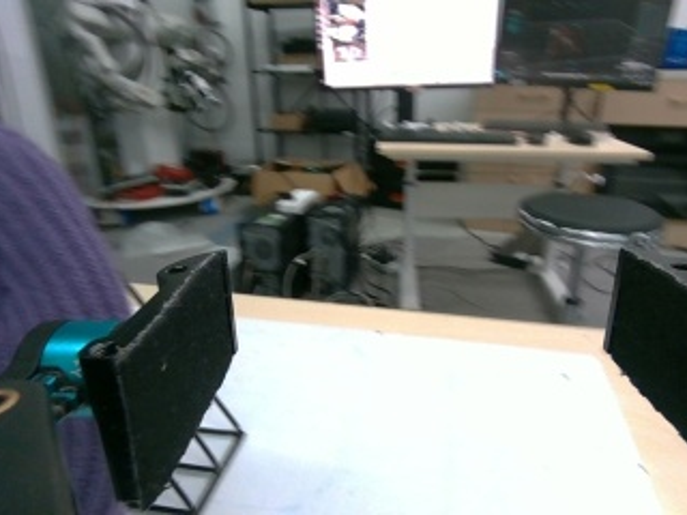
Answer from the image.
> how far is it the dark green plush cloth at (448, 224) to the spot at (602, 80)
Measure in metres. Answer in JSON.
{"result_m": null}
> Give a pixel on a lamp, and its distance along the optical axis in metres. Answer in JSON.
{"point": null, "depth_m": null}
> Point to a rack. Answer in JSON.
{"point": [200, 460]}
